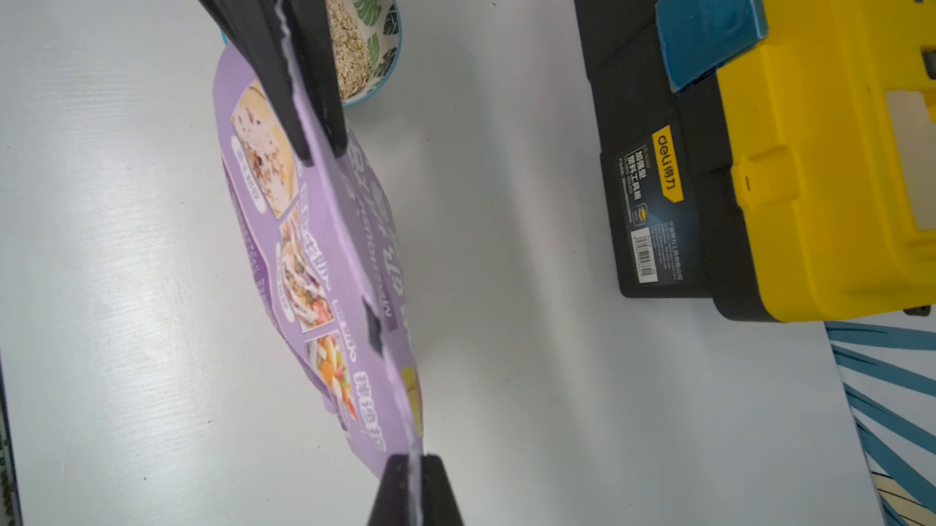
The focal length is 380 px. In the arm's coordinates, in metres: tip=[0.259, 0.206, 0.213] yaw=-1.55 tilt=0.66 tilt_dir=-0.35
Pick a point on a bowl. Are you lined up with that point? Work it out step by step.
Bowl: at (378, 4)
Going straight down, the gripper lands at: (343, 367)
Error right in the picture ~ 0.013 m
Error up in the picture ~ 0.249 m
Picture right, in the arm's axes = (cos(yaw), sin(yaw)) = (cos(-1.55), sin(-1.55)) = (0.021, -1.000)
Picture up, in the arm's axes = (-sin(yaw), cos(yaw)) = (1.000, 0.021)
Move = error right * picture right + error up * picture up = 0.013 * (0.021, -1.000) + 0.249 * (1.000, 0.021) = (0.249, -0.008) m
New position = tip + move = (0.259, 0.206) + (0.249, -0.008) = (0.508, 0.198) m
Distance to move = sqrt(0.249**2 + (-0.008)**2) = 0.249 m
Lined up (within 0.02 m)? 0.249 >= 0.02, so no
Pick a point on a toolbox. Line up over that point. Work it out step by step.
Toolbox: at (792, 120)
Going straight down, the gripper lands at: (343, 367)
Error right in the picture ~ 0.221 m
Error up in the picture ~ 0.136 m
Picture right, in the arm's axes = (cos(yaw), sin(yaw)) = (cos(-1.55), sin(-1.55)) = (0.021, -1.000)
Picture up, in the arm's axes = (-sin(yaw), cos(yaw)) = (1.000, 0.021)
Move = error right * picture right + error up * picture up = 0.221 * (0.021, -1.000) + 0.136 * (1.000, 0.021) = (0.141, -0.218) m
New position = tip + move = (0.259, 0.206) + (0.141, -0.218) = (0.400, -0.012) m
Distance to move = sqrt(0.141**2 + (-0.218)**2) = 0.260 m
Lined up already (within 0.02 m)? 0.260 >= 0.02, so no
